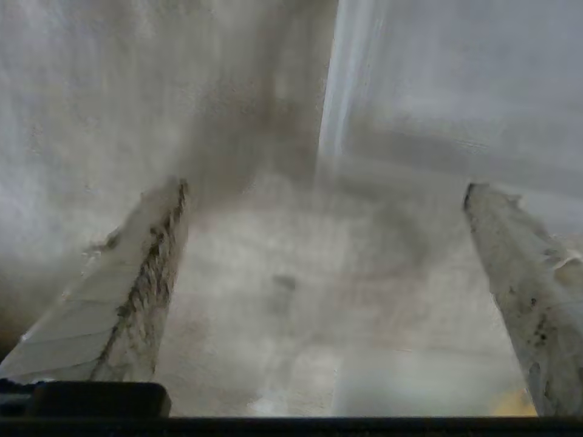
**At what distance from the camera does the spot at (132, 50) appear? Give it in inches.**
4.8 in

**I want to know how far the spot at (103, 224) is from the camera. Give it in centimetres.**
18.7 cm

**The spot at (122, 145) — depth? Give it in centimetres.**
15.0 cm

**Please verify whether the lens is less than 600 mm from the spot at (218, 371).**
yes

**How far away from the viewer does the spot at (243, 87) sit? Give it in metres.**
0.128 m

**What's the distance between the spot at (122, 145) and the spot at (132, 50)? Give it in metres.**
0.040 m

